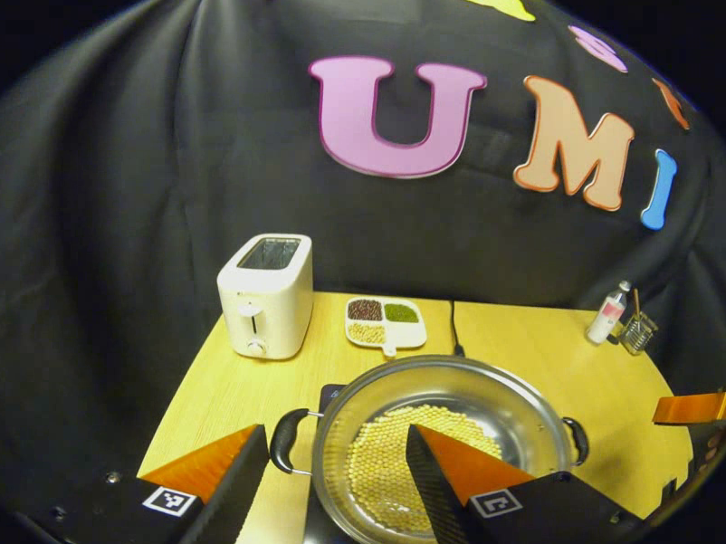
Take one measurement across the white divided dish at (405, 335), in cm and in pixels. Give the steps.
True size: about 16.3 cm
Edges: (345, 326), (425, 326)
Size in the image = 425 - 345 = 80 px
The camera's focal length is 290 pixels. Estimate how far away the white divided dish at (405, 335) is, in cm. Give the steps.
Depth = focal length * true size / size in the image = 290 * 16.3 / 80 = 59.1 cm
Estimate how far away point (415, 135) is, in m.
0.433
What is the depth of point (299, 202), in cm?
54.7
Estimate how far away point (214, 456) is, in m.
0.100
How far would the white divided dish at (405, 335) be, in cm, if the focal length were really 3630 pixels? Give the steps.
Depth = focal length * true size / size in the image = 3630 * 16.3 / 80 = 739.6 cm
